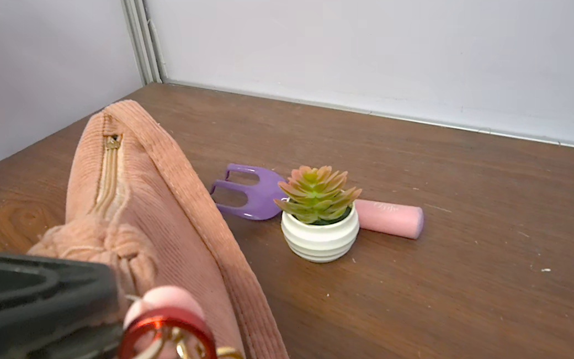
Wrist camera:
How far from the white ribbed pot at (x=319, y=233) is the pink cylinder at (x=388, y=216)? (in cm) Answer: Roughly 7.3 centimetres.
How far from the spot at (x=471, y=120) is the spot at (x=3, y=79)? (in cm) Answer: Roughly 70.2 centimetres.
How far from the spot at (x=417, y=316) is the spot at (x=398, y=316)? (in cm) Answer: Roughly 1.3 centimetres.
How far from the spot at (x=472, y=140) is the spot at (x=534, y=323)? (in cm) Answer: Roughly 26.3 centimetres.
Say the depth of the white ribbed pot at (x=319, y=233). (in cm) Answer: Roughly 31.1 centimetres.
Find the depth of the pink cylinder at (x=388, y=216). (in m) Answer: Roughly 0.349 metres.
